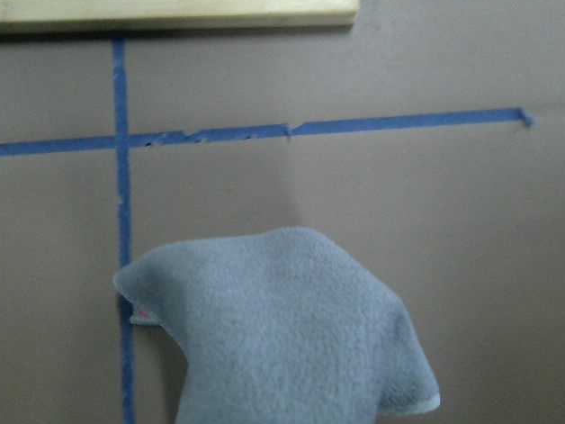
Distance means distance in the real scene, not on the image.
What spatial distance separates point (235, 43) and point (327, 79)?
76 millimetres

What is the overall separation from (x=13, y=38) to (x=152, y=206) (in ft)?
0.561

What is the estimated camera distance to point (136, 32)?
32.1cm

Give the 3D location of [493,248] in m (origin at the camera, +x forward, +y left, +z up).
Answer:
(0.314, -0.159, -0.027)

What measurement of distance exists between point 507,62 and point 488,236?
13.6cm

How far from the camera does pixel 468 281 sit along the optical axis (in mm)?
313

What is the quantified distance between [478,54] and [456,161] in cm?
8.6

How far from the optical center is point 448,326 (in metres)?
0.310

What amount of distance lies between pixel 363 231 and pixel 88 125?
0.224m

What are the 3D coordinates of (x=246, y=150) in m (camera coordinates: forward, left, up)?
(0.317, 0.028, 0.047)

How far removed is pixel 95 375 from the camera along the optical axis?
1.002 ft

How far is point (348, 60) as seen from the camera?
1.054 feet

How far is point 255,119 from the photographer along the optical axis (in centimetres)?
31.8

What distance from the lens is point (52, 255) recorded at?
31.1 cm

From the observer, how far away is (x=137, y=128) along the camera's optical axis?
0.317 metres

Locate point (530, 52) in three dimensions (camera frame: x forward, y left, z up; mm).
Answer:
(323, -194, 124)

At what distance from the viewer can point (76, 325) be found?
1.010 ft

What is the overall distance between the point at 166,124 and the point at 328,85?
12.8 cm
